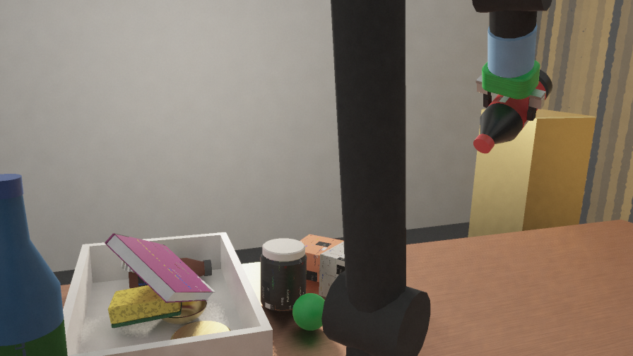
In the real scene, the bottle at [506, 118] and the jar at [282, 274] are separated by 44 centimetres, point to point.
Along the camera's viewing axis, the ball at [309, 311] is 75 centimetres out.
The Euclidean distance from the ball at [309, 311] to the spot at pixel [114, 249] measures 29 centimetres.
Comparing how far the jar at [282, 274] and the spot at pixel [208, 280] are from the camera, the farther is the spot at pixel [208, 280].
Relative to the camera, the bottle at [506, 118] is deeper than the spot at pixel [364, 22] by 39 centimetres.
